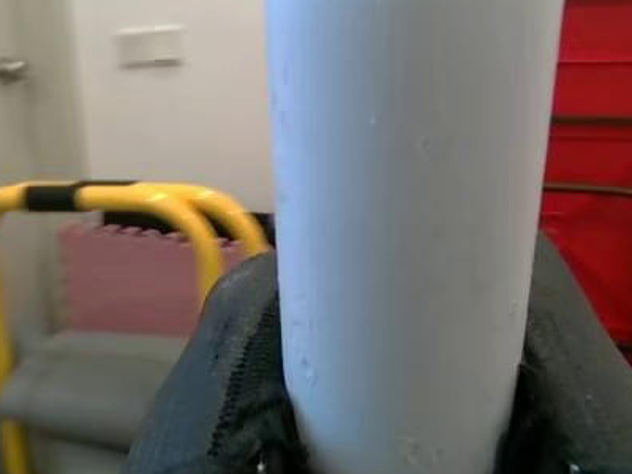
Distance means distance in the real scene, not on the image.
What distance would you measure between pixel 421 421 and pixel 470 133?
0.088 ft

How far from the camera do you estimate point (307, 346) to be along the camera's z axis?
6.3 cm

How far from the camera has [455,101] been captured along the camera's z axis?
0.184ft

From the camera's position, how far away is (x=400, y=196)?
0.056 metres

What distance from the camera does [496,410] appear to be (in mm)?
64

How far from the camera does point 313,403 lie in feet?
0.211

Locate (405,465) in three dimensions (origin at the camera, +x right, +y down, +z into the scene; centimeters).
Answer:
(0.8, 2.2, 6.3)

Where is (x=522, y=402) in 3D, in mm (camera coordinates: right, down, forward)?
(20, 16, 66)

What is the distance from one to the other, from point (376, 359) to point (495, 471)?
19 millimetres

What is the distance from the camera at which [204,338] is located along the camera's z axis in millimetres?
69

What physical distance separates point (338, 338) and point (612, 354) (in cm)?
3.1

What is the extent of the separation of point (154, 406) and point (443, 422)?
0.028m

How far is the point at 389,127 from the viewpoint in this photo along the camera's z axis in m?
0.056

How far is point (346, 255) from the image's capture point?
5.8 centimetres

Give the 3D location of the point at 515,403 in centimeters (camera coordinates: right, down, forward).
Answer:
(2.0, 1.6, 6.6)

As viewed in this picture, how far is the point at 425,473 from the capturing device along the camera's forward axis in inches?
2.50
